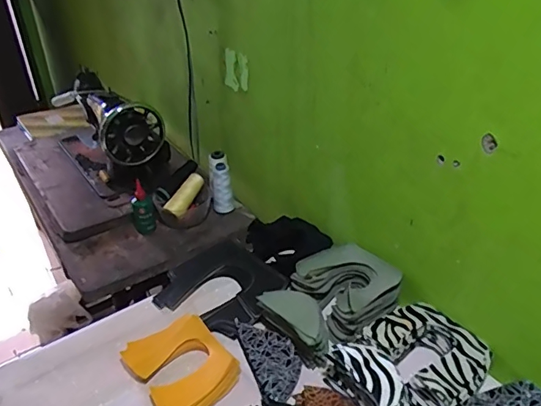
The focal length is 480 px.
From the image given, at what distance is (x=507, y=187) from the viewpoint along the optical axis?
586 mm

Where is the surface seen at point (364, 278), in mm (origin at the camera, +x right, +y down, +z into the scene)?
(161, 130, 827)

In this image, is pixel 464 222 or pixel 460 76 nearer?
pixel 460 76

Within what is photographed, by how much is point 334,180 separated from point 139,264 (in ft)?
1.383

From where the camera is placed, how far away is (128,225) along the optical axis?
1.043 m

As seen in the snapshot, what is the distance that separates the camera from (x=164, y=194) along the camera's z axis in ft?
3.424

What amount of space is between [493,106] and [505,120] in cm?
2.2

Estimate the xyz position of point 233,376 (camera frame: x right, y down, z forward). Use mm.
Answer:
(-54, 254, 705)

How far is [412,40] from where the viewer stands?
0.640 meters

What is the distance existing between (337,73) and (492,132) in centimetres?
28.9

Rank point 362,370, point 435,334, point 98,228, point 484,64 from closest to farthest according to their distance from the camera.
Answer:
point 484,64, point 362,370, point 435,334, point 98,228

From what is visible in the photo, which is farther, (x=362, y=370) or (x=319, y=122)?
(x=319, y=122)

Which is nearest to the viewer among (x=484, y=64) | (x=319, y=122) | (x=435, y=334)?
(x=484, y=64)

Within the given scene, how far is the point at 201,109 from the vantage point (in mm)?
1210

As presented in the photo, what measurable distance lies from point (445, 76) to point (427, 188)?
16.2cm

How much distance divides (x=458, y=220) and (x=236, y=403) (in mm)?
411

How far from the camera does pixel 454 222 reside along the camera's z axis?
67.3cm

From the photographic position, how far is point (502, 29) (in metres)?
0.524

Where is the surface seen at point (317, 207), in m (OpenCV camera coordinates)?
(0.094, 0.009, 0.963)

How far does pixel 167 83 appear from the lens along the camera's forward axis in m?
1.424

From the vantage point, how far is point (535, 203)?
56.4 cm

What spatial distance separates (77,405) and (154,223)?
428 mm

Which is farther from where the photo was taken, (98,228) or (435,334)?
(98,228)
